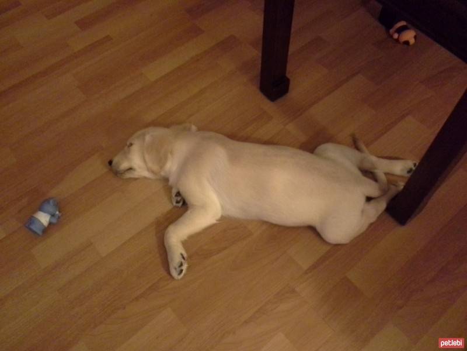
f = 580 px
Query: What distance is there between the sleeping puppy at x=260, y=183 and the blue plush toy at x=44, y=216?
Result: 0.49 meters
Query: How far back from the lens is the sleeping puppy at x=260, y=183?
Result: 1.13 meters
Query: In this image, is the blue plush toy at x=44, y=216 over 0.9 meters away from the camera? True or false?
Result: true
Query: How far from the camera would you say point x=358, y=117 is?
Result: 1.40 meters
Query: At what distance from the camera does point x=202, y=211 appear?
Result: 1.21 meters
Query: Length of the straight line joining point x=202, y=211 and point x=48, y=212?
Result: 0.34 meters
